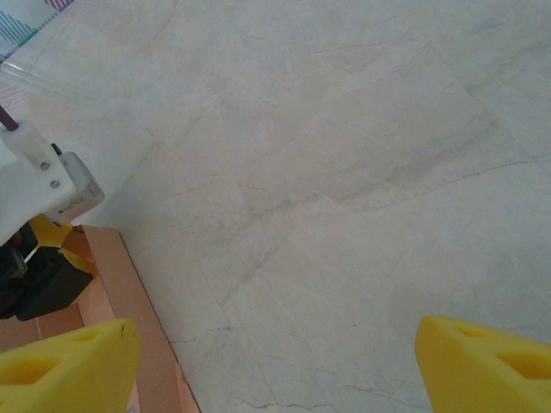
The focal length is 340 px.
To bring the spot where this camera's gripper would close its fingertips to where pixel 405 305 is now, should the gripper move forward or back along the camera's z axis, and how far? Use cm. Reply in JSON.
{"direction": "forward", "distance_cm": 8.1}

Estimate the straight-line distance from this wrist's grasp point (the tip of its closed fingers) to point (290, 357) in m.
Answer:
0.128

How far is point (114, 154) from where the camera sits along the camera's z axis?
1.192 feet

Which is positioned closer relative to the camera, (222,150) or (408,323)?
(408,323)

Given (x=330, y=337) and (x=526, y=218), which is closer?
(x=526, y=218)

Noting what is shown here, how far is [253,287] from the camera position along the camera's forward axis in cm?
23.1

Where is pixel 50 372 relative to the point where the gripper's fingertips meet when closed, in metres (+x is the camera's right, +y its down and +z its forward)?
(-0.044, -0.003, -0.028)

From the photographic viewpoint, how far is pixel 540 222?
5.82 inches

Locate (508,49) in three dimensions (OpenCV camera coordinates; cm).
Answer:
(11.7, -7.8, 16.5)

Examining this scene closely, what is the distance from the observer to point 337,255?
0.200 meters

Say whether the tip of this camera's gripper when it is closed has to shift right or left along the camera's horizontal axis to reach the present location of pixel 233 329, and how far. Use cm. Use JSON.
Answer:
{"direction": "left", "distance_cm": 2.8}

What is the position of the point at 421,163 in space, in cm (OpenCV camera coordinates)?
(8.0, -2.3, 18.0)

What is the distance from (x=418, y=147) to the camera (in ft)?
0.599

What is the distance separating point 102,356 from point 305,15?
247 millimetres

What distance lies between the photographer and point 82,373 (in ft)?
0.226

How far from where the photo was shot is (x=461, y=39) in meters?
0.178

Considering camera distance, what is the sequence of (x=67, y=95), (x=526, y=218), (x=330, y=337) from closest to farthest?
(x=526, y=218)
(x=330, y=337)
(x=67, y=95)

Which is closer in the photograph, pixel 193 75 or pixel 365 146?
pixel 365 146

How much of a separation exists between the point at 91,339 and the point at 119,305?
0.210 meters

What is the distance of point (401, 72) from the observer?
0.637 feet

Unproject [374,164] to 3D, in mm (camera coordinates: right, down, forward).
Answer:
(60, -25, 195)

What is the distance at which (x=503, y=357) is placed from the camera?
0.069 meters

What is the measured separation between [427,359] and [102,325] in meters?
0.084

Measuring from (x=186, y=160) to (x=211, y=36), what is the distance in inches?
4.48

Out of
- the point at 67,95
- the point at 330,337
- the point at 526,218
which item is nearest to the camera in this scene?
the point at 526,218

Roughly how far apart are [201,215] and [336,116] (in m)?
0.130

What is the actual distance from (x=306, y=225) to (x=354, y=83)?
0.095 metres
